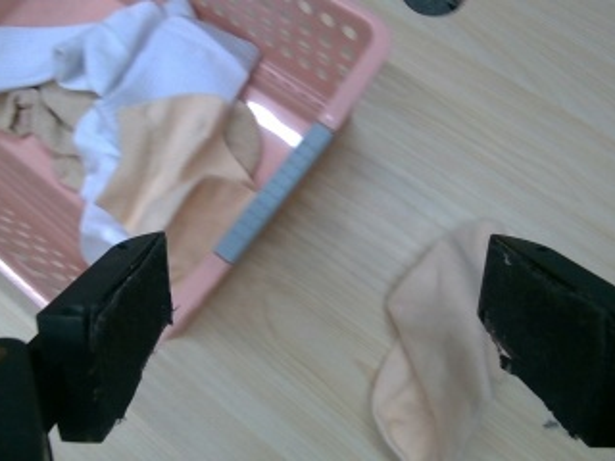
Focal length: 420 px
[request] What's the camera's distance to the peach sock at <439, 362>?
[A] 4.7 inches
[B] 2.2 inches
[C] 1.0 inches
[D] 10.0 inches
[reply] D
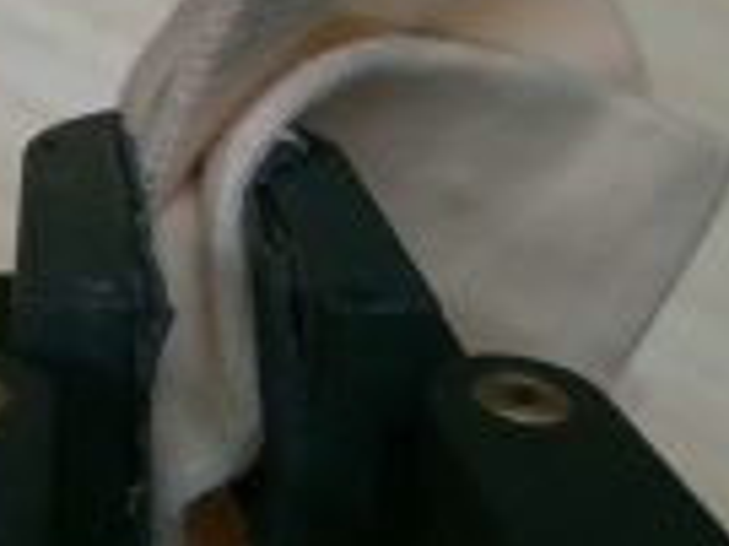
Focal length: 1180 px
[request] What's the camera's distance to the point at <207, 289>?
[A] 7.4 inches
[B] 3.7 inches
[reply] B
